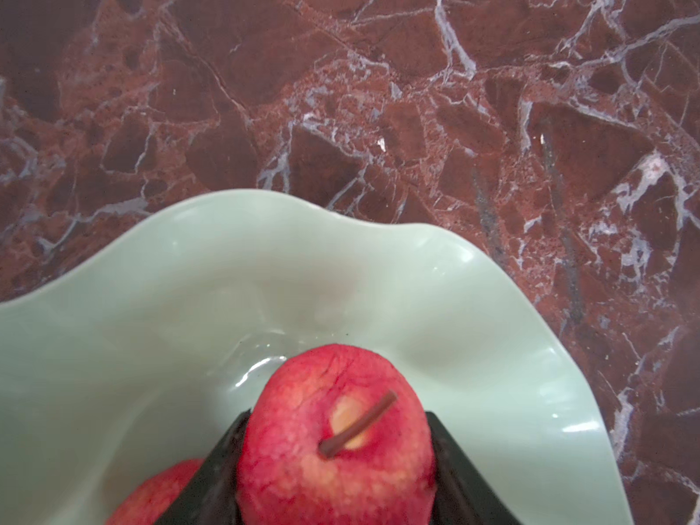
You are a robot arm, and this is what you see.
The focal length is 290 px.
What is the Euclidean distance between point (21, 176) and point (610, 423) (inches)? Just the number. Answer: 12.8
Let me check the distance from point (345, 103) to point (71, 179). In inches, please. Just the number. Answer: 5.1
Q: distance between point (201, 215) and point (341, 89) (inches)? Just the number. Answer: 4.4
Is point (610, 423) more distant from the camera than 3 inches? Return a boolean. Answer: True
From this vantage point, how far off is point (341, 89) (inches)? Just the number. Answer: 6.0
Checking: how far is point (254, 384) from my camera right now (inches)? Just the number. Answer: 5.0
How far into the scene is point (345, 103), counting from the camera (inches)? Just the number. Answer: 6.1
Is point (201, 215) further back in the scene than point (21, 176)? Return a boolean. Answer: False
